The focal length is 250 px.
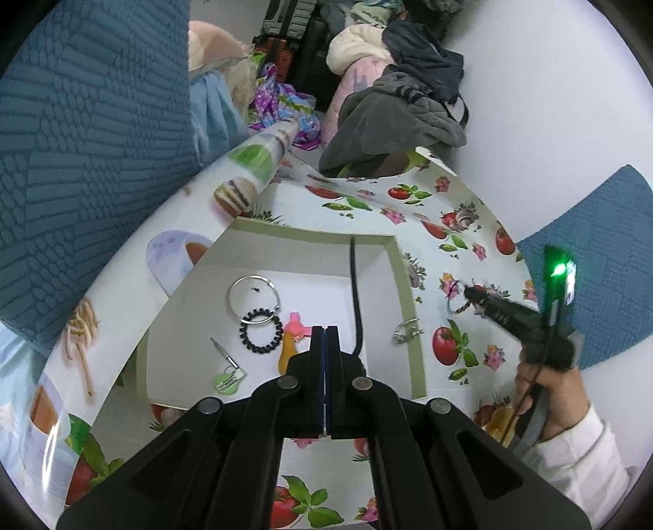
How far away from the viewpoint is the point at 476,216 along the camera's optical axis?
549mm

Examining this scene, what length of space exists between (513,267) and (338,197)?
1.403ft

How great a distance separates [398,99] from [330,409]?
831 millimetres

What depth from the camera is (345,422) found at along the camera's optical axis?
2.59 inches

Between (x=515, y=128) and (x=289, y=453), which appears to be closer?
(x=289, y=453)

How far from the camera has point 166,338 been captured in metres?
0.210

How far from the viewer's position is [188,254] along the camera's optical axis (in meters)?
0.170

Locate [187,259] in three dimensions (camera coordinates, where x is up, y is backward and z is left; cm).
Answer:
(0.7, -16.7, 10.1)

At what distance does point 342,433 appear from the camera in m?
0.066

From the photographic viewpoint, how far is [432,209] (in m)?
0.636

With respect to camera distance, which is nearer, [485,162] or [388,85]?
[388,85]

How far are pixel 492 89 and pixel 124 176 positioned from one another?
1.159 m

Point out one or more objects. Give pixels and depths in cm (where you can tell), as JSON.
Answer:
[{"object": "green tag", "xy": [228, 375], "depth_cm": 24.5}, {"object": "shallow white box", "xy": [402, 285], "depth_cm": 25.7}, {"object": "black coiled hair tie", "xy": [261, 332]}, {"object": "thin metal bangle", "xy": [232, 304]}]

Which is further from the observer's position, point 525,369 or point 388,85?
point 388,85

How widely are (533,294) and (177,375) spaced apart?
64.5 centimetres

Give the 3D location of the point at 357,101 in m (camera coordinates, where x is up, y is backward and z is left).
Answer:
(0.603, -0.748, -0.122)

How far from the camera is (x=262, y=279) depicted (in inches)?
12.43

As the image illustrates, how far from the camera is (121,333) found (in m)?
0.112
